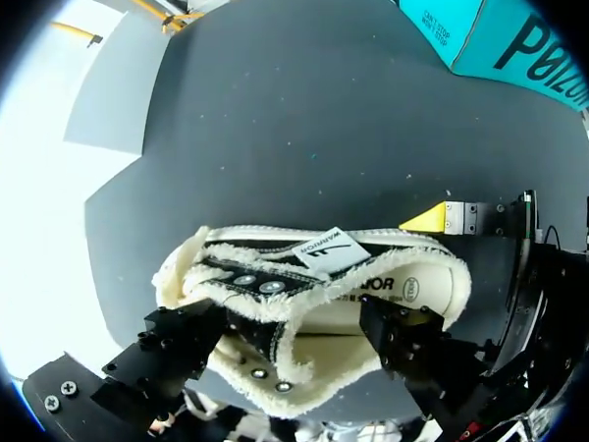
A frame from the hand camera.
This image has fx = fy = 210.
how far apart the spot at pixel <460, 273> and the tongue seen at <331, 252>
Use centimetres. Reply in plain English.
Measured point to point, the spot at pixel <460, 273> and the tongue seen at <331, 252> are 8.7 centimetres apart.
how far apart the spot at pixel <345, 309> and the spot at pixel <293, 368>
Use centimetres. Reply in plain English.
Measured point to point, the spot at pixel <345, 309> and the spot at pixel <293, 368> are 6.2 centimetres apart.
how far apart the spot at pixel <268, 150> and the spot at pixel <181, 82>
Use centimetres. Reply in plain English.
Measured point to point, the spot at pixel <268, 150> and the spot at pixel <181, 82> are 20.2 centimetres apart.
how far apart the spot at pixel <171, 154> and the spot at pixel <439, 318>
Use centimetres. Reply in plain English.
Measured point to point, the spot at pixel <171, 154> and the spot at pixel <439, 318> are 29.1 centimetres apart.
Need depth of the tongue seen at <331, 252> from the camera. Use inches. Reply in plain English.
The tongue seen at <331, 252> sits 4.5 inches from the camera.
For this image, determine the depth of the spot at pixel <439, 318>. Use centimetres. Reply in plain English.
The depth of the spot at pixel <439, 318> is 6.2 centimetres.
